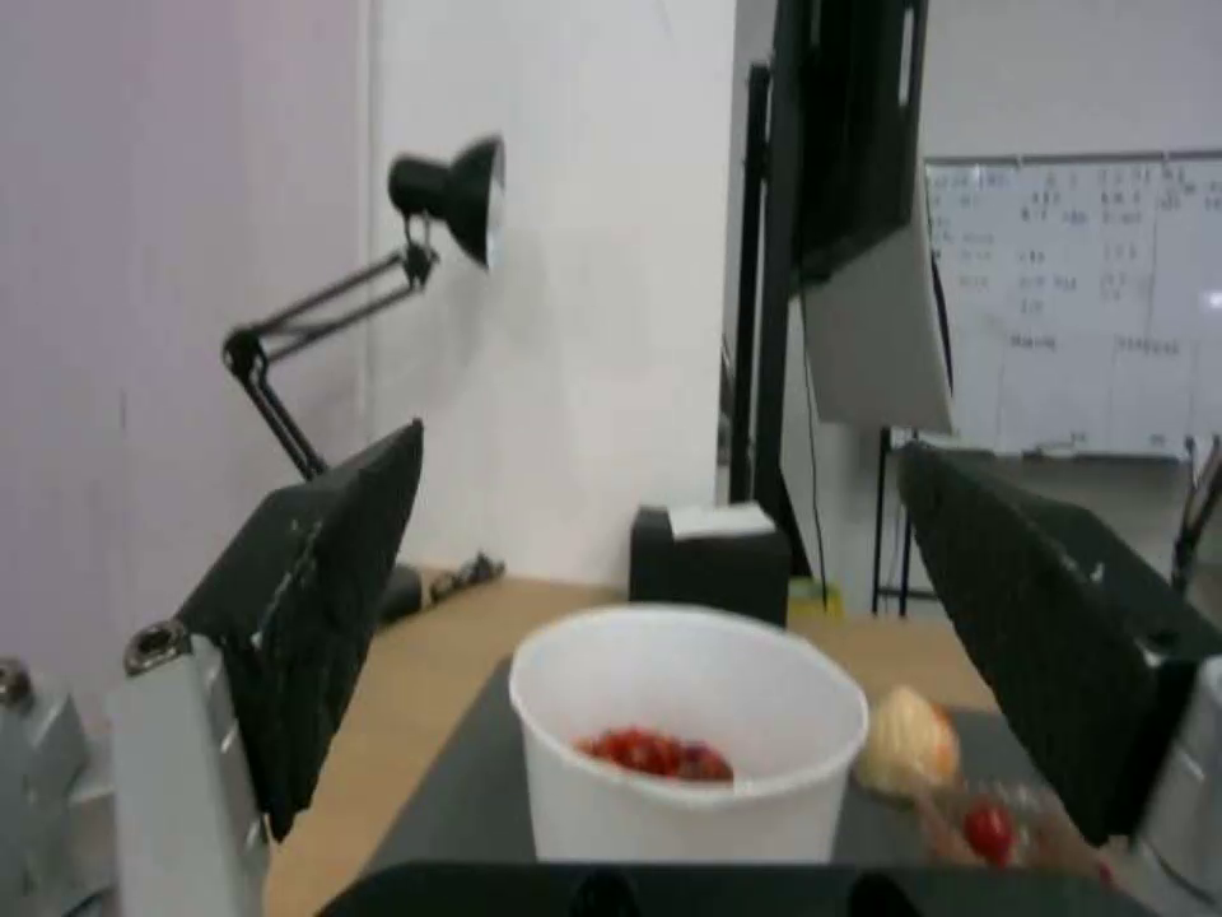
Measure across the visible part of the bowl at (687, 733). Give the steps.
Actual size ≈ 19.8 cm
Endpoints: (523, 733), (866, 733)
Apparent size = 866 − 523 = 343 px
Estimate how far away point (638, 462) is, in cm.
90.7
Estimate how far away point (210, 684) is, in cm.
7.0
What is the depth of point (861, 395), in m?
1.97
